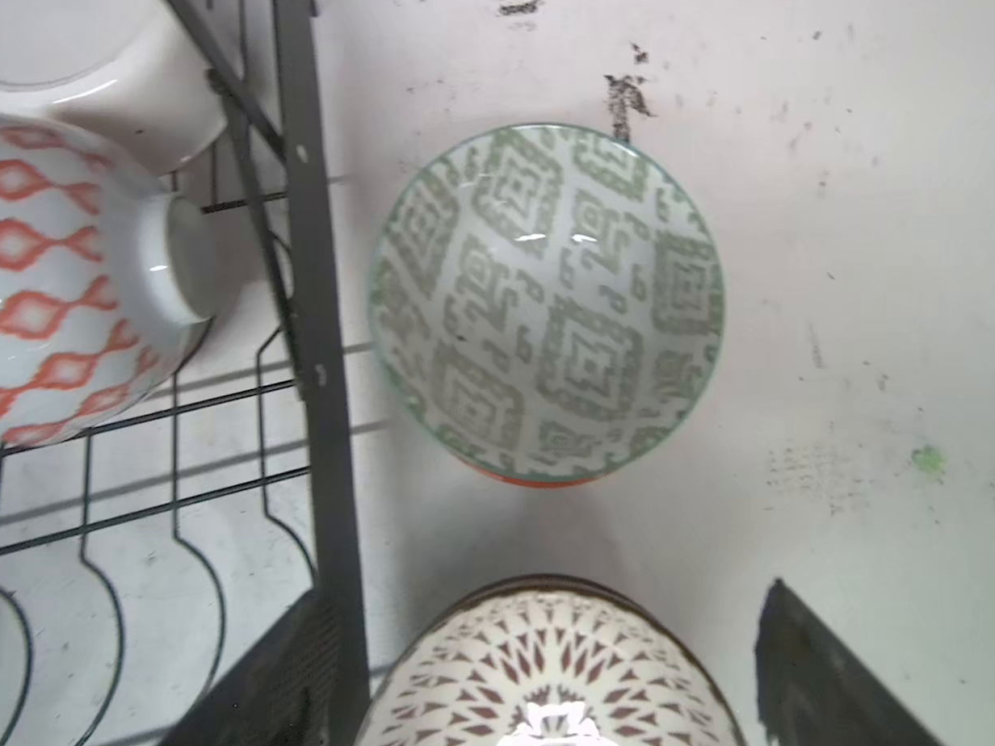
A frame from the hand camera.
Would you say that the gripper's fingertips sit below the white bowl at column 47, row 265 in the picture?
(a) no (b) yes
(b)
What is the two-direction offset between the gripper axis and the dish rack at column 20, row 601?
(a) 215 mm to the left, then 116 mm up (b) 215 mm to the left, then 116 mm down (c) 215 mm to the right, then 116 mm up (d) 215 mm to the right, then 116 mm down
(b)
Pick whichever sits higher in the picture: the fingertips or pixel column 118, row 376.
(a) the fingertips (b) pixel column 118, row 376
(b)
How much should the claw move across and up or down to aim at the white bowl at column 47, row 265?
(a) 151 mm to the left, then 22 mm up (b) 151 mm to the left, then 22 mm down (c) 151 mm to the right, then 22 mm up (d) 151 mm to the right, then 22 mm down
(a)
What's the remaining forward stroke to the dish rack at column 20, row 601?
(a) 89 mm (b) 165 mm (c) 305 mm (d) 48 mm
(a)
